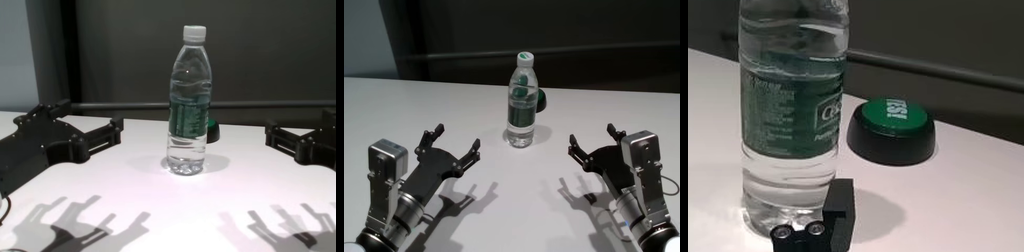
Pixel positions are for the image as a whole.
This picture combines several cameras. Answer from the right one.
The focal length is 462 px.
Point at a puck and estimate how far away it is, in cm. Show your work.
Location: (891, 131)
Edges: (848, 131), (933, 131)
Size in pixels = 933 − 848 = 85 px
Real size ≈ 7.8 cm
Distance = focal length × real size ÷ size in pixels = 462 × 7.8 ÷ 85 = 42.4 cm
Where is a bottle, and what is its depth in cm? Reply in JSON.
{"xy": [792, 54], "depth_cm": 24.4}
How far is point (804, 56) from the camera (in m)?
0.248
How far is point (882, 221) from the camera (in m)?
0.341
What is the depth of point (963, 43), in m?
0.948
